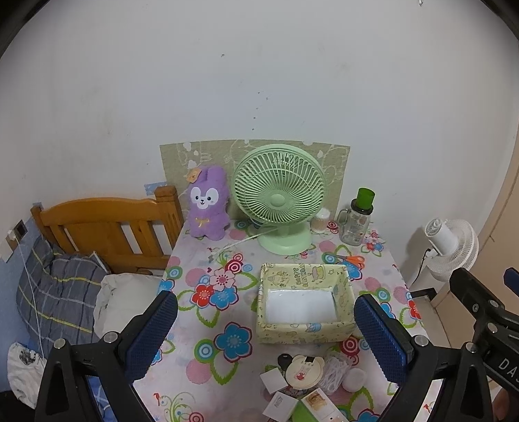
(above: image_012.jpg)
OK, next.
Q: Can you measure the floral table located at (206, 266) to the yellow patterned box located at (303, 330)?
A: About 13.4 inches.
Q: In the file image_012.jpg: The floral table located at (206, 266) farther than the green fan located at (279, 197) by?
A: About 4.7 inches.
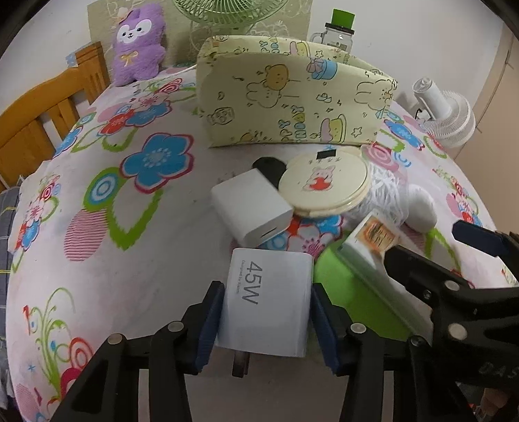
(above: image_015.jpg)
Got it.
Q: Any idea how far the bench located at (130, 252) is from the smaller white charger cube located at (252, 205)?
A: About 3.9 inches.
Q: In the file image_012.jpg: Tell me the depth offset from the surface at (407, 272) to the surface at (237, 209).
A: About -9.2 inches.
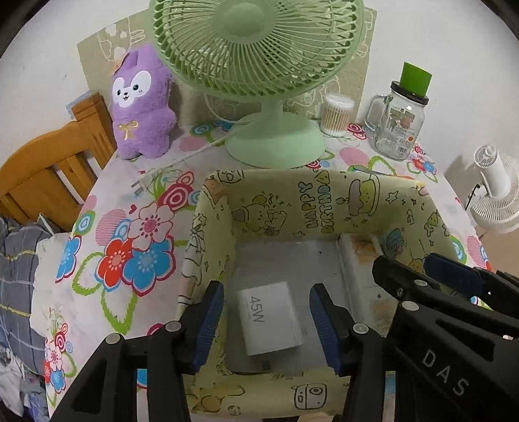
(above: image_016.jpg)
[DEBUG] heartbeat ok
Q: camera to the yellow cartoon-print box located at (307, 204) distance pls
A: About 7.0 inches.
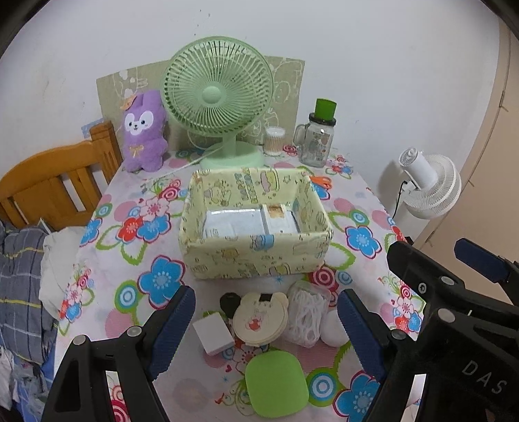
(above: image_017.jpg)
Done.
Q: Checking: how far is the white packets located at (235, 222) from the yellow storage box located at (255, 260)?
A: About 5.1 inches.
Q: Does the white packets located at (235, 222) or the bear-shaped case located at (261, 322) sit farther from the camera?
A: The white packets.
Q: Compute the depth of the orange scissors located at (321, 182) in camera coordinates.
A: About 20.5 inches.
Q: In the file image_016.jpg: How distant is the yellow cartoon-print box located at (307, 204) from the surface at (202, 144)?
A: About 10.5 inches.
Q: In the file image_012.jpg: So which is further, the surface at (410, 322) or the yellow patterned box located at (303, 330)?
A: The surface at (410, 322).
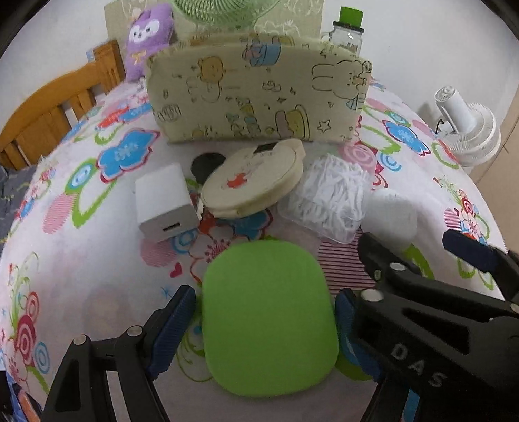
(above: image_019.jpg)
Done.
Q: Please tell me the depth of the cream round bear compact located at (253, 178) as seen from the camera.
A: About 5.2 inches.
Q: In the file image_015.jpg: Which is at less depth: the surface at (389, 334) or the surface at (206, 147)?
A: The surface at (389, 334).
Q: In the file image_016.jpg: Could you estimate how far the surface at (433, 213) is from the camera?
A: About 5.4 inches.
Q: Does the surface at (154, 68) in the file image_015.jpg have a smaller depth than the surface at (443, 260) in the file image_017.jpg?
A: Yes.
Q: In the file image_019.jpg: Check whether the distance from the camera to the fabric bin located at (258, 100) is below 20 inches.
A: Yes.
